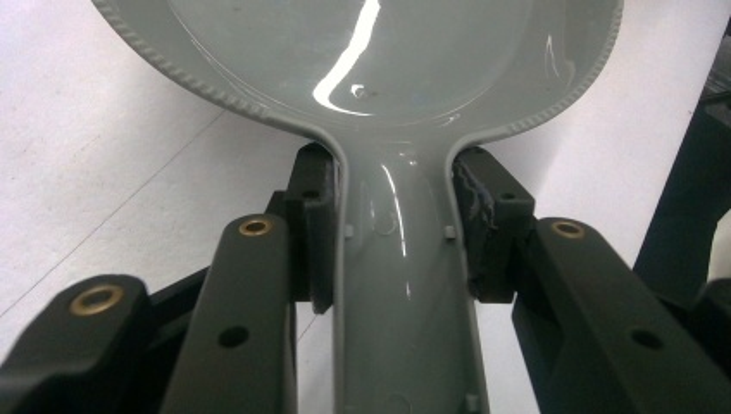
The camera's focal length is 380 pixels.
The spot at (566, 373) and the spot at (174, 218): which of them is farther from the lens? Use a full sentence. Seen from the camera, of the spot at (566, 373) and the spot at (174, 218) the further one is the spot at (174, 218).
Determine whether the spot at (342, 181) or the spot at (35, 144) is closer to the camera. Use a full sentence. Between the spot at (342, 181) and the spot at (35, 144), the one closer to the camera is the spot at (342, 181).
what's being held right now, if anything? the handle of a shiny grey plastic thing with a wide rounded end
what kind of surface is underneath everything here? a plain white surface
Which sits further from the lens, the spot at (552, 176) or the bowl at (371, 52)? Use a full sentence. Ranking the bowl at (371, 52) and the spot at (552, 176) by depth, the farther comes out as the spot at (552, 176).
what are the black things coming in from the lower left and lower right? gripper fingers
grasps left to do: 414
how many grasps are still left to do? there are 414 grasps left to do.
